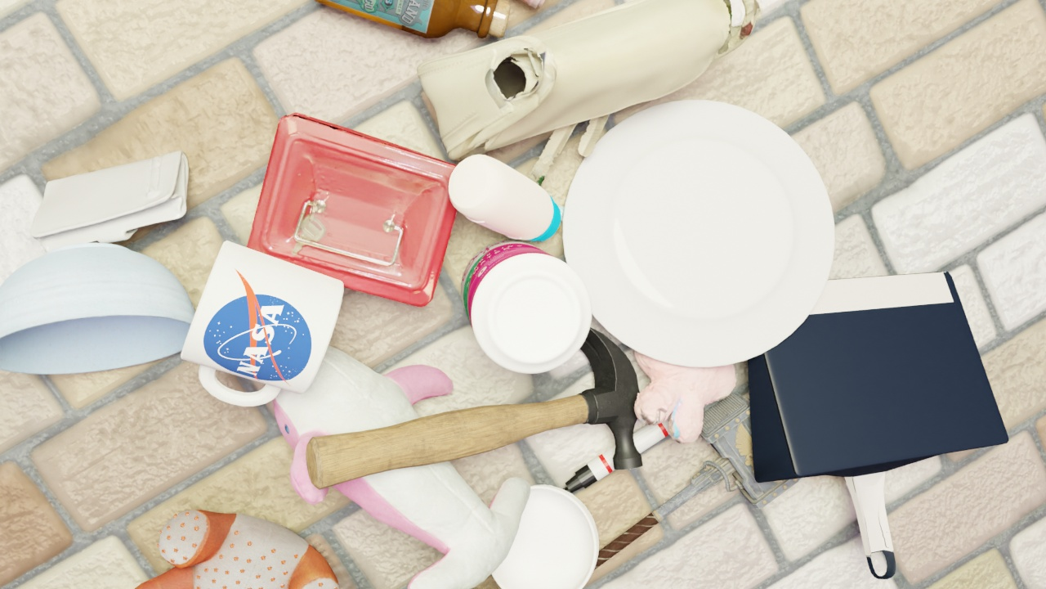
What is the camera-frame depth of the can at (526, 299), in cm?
60.9
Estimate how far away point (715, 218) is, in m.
0.655
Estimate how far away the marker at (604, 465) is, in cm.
72.1
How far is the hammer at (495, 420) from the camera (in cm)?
61.6
